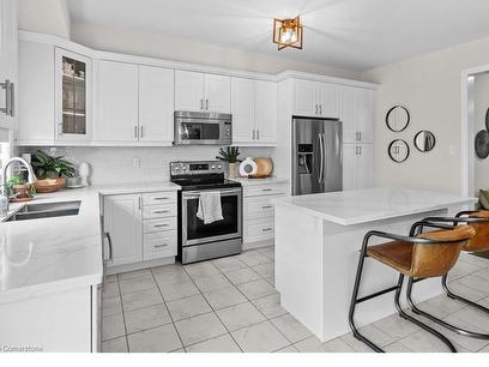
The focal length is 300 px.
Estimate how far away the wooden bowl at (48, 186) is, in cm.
275.0
